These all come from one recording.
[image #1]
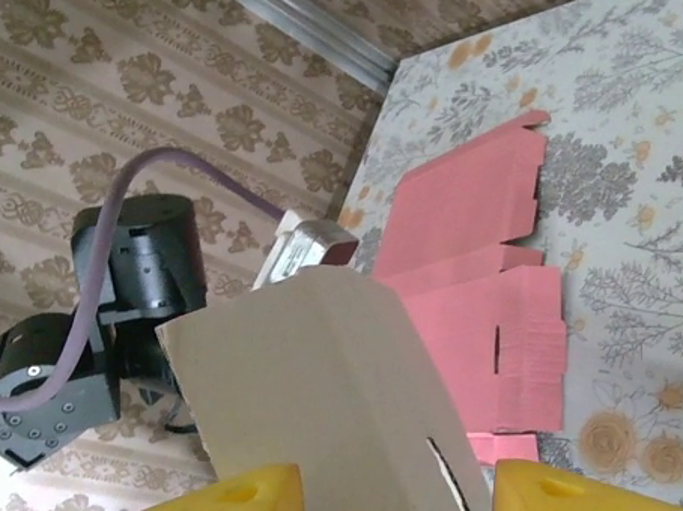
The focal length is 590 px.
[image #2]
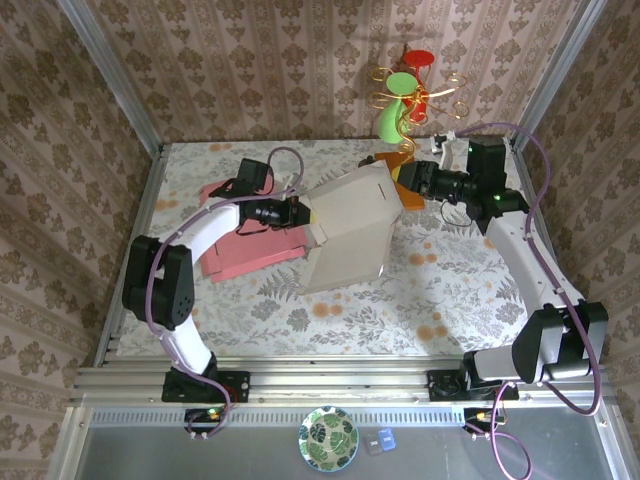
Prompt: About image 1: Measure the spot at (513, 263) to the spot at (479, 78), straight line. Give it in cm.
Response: About 28.0 cm

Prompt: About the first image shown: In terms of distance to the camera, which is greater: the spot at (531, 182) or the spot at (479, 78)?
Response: The spot at (479, 78)

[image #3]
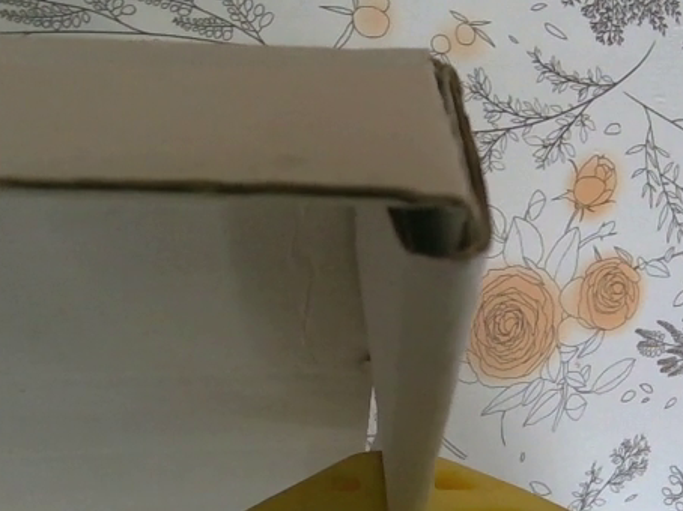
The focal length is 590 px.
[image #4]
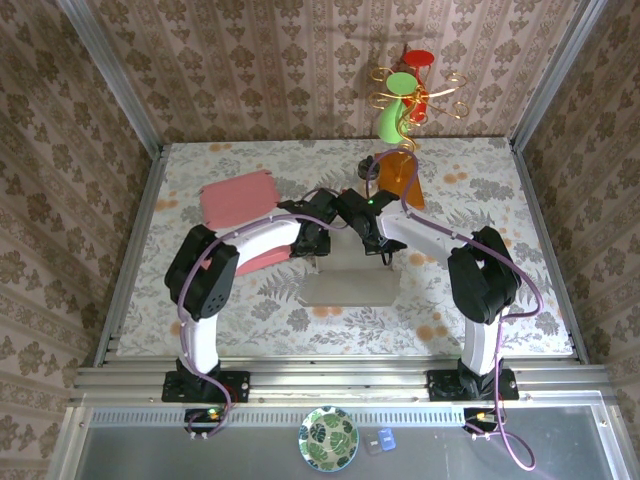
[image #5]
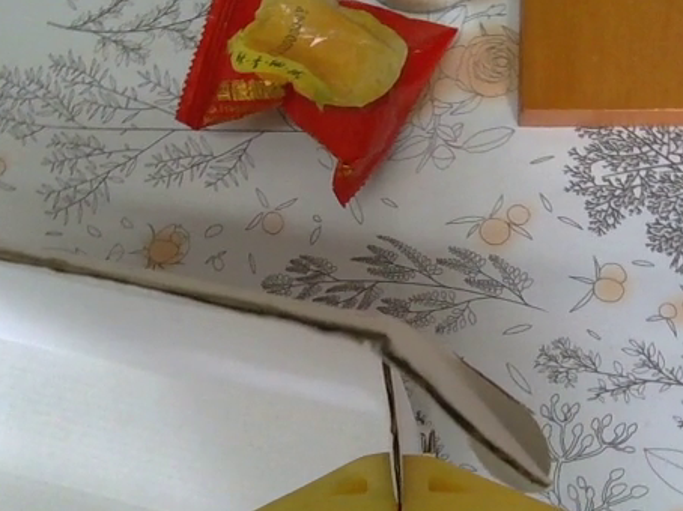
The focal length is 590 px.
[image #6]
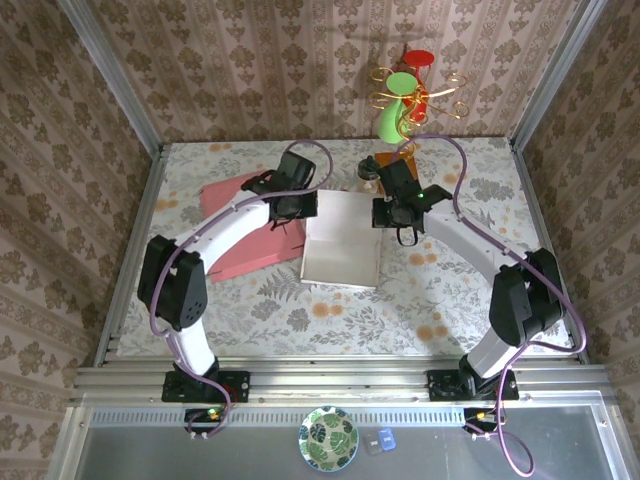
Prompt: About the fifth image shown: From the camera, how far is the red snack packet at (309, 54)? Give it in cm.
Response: About 21.1 cm

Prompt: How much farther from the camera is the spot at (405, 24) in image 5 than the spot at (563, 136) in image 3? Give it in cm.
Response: 3.8 cm

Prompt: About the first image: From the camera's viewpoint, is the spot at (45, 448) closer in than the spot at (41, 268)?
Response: Yes

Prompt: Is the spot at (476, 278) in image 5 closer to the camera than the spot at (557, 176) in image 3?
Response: No

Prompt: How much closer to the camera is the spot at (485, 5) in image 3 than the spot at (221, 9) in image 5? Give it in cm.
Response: 5.3 cm

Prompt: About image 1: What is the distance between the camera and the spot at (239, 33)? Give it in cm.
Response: About 82.7 cm

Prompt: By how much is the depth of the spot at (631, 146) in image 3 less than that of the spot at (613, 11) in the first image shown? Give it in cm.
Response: 32.0 cm

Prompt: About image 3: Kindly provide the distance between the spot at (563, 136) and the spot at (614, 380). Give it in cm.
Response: About 9.0 cm

